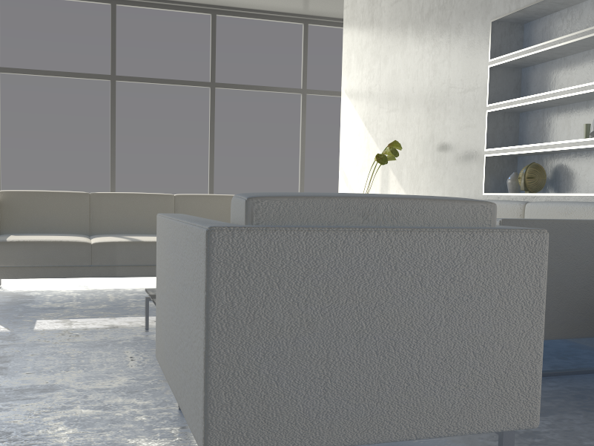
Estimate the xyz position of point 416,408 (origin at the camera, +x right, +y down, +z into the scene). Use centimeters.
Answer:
(24, 38, 134)

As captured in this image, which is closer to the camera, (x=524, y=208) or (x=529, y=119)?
(x=524, y=208)

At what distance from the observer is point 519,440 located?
180 cm

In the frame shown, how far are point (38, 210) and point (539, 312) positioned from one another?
360 centimetres

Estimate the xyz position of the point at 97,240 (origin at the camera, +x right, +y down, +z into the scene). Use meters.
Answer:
(-1.19, 0.10, 3.89)

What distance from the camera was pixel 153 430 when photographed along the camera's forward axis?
5.85 ft

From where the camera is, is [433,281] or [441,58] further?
[441,58]

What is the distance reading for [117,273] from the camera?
3861mm

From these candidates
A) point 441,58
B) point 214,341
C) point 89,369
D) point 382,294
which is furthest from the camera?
point 441,58

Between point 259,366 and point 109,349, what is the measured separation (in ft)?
5.45

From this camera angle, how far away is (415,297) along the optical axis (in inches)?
52.4

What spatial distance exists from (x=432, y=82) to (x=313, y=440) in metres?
3.51

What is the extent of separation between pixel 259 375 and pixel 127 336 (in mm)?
1880

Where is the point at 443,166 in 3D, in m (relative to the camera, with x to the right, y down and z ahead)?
(0.94, -0.36, 4.25)

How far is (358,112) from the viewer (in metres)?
5.53

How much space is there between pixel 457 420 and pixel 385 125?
152 inches

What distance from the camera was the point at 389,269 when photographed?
1.31m

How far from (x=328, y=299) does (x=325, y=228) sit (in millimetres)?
138

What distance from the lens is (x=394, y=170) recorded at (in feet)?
16.1

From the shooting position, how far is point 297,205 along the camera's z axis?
51.6 inches

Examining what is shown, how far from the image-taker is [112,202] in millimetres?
4403

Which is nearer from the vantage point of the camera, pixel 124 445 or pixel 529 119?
pixel 124 445

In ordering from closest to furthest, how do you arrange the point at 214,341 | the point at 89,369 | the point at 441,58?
the point at 214,341, the point at 89,369, the point at 441,58
